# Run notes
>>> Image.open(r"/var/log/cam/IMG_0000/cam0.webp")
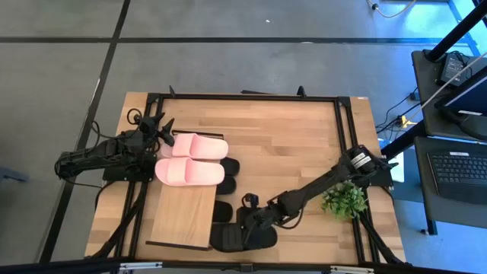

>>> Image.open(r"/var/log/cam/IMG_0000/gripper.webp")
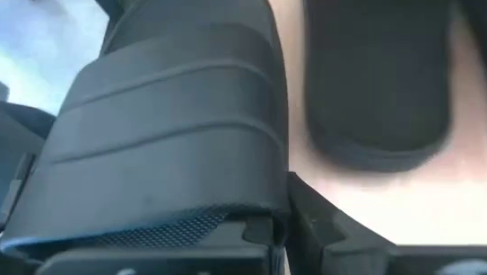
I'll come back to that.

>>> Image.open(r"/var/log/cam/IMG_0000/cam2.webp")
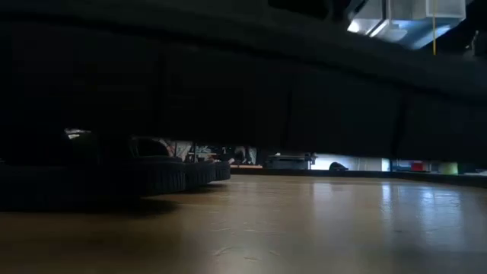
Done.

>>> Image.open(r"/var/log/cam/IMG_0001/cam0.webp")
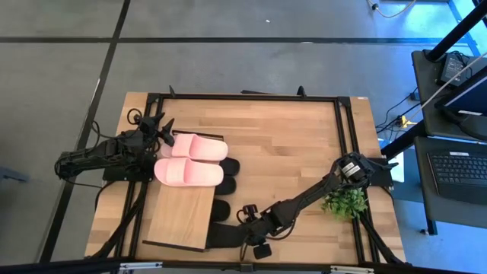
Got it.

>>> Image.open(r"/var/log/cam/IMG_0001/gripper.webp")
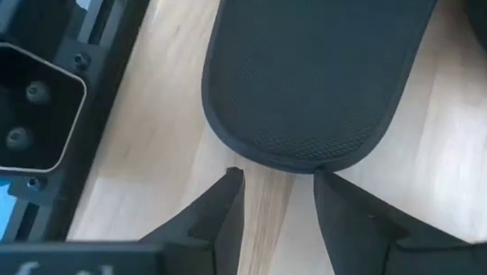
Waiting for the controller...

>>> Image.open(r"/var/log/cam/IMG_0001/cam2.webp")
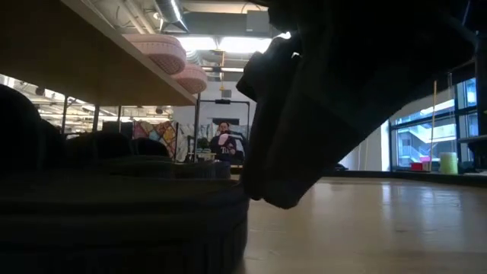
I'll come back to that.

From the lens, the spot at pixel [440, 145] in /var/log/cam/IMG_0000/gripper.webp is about 6.6 inches away.
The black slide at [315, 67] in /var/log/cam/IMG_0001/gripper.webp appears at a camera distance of 4.4 inches.
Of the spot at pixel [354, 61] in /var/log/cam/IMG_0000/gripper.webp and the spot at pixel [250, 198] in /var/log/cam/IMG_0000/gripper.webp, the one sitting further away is the spot at pixel [354, 61] in /var/log/cam/IMG_0000/gripper.webp.
